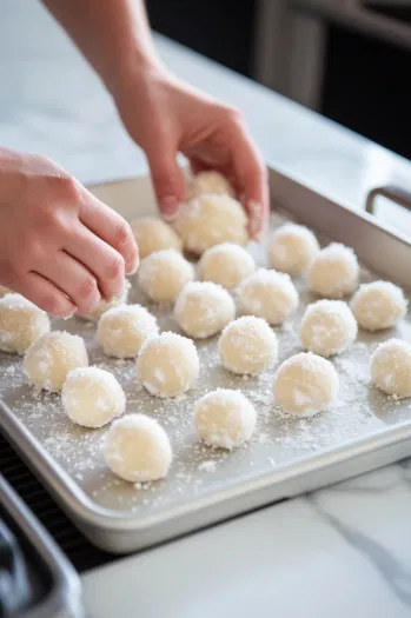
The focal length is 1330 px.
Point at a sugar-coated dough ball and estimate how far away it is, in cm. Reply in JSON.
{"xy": [138, 449], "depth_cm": 55.5}
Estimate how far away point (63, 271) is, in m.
0.587
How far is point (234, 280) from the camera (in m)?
0.736
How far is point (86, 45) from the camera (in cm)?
80.9
